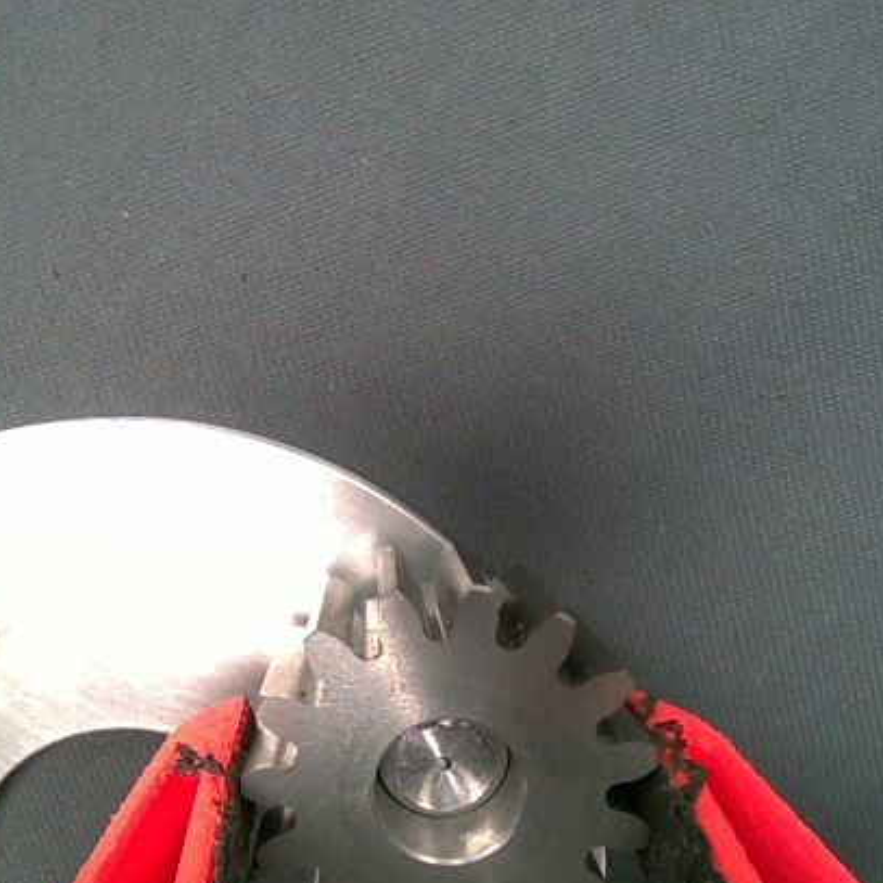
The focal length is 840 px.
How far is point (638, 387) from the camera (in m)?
0.12
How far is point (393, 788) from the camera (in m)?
0.09
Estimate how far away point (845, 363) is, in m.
0.12
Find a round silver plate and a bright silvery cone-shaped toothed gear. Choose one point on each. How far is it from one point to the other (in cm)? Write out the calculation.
Round silver plate: at (53, 582), depth ≈ 11.3 cm
Bright silvery cone-shaped toothed gear: at (432, 764), depth ≈ 8.7 cm
Difference in the image plane ≈ 5.2 cm
Depth difference = 11.3 − 8.7 = 2.6 cm
Total distance = √(difference in the image plane² + depth difference²) = √(5.2² + 2.6²) = 5.8 cm
